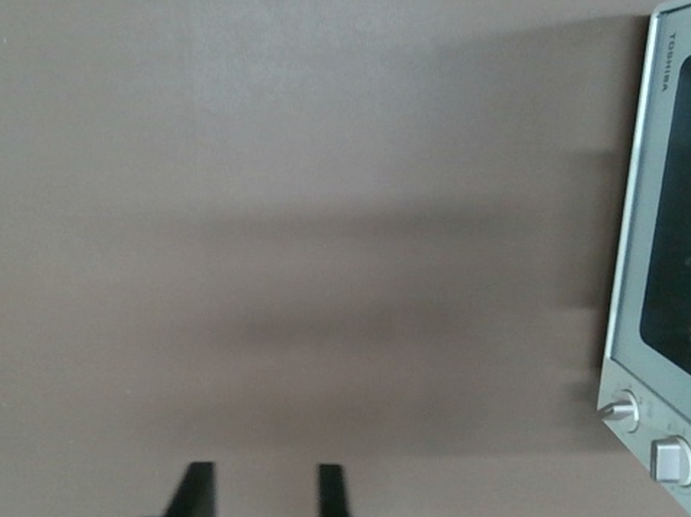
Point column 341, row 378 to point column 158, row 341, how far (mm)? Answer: 188 mm
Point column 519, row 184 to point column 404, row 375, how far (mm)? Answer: 214 mm
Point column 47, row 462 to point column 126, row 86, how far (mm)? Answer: 404 mm
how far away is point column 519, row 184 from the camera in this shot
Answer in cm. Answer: 52.4 cm
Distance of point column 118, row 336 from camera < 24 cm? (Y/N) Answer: N
